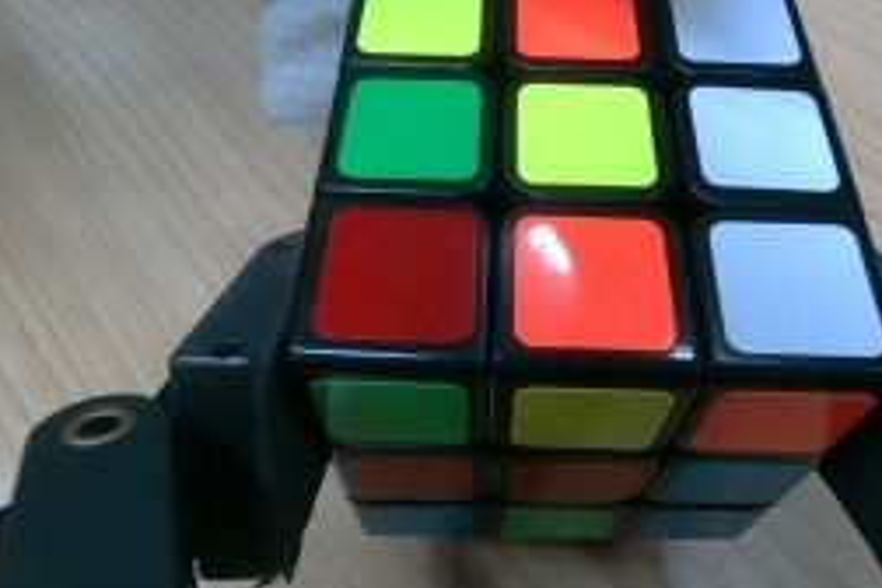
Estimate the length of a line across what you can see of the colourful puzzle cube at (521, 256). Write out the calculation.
Real span: about 5.7 cm
Edge pixels: (304, 252), (874, 264)
Apparent span = sqrt((874 - 304)^2 + (264 - 252)^2) = 570 px
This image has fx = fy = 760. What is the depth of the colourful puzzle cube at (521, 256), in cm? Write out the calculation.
Depth = focal length * real span / apparent span = 760 * 5.7 / 570 = 7.6 cm
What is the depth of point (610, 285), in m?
0.07
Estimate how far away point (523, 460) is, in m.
0.08
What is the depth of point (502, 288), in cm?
7.3
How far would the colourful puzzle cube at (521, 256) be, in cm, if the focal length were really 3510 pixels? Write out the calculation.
Depth = focal length * real span / apparent span = 3510 * 5.7 / 570 = 35.1 cm
